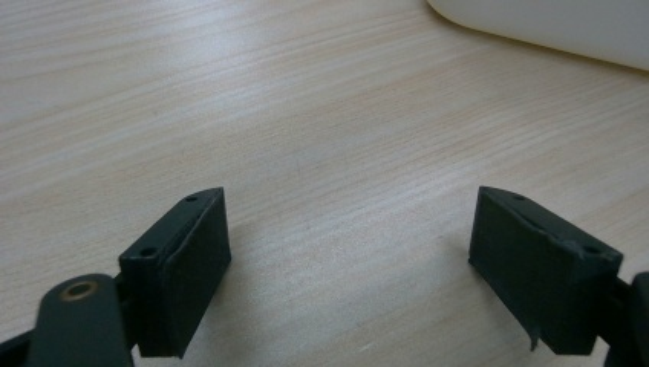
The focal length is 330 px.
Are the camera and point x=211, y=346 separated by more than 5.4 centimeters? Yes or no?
Yes
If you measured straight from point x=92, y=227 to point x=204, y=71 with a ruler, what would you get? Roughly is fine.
~8 centimeters
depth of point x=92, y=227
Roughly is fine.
~11 centimeters
